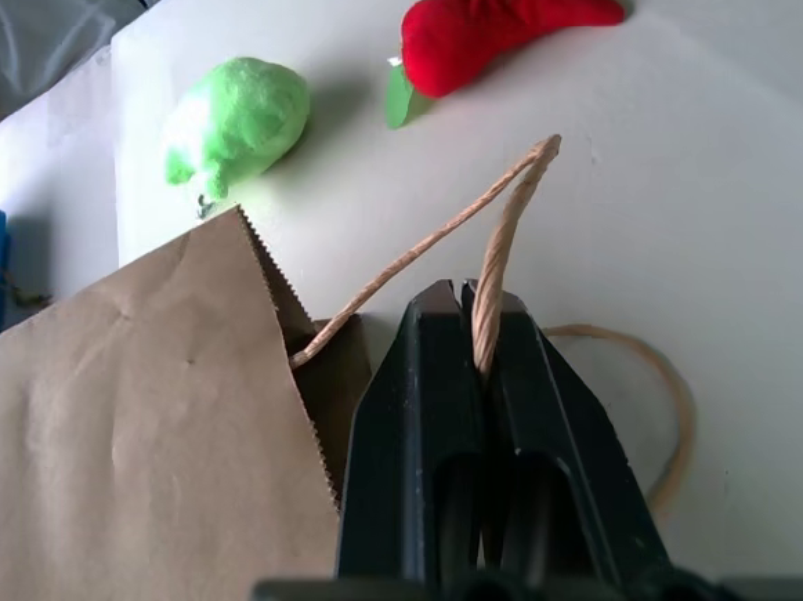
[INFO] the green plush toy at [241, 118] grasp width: 6.1 cm
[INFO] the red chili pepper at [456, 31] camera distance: 25.0 cm
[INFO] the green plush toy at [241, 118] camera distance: 27.3 cm
